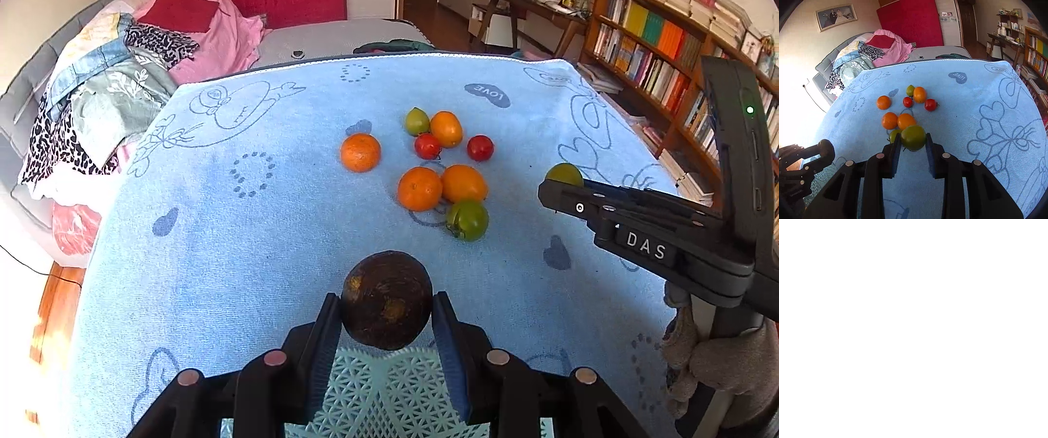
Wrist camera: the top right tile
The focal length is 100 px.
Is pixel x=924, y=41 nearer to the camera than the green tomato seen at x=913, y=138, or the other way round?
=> the green tomato seen at x=913, y=138
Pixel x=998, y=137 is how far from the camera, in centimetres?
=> 14.5 cm
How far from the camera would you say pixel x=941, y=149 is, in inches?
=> 3.6 in
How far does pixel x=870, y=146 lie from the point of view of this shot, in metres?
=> 0.211 m
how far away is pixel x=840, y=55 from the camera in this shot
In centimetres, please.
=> 95.7 cm
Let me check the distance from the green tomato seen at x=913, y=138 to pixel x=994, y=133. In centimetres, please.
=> 17.2 cm
